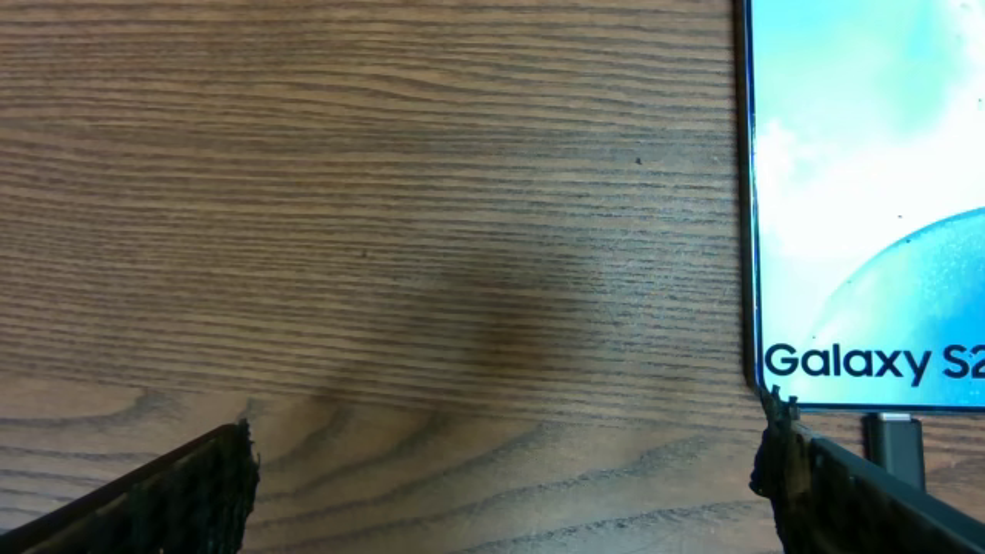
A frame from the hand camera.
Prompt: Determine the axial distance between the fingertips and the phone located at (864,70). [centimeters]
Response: That'd be 8.4 cm.

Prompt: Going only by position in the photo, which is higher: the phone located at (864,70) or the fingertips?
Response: In the photo, the phone located at (864,70) appears higher than the fingertips.

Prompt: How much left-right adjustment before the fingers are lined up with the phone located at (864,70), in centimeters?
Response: 10.7 cm to the right.

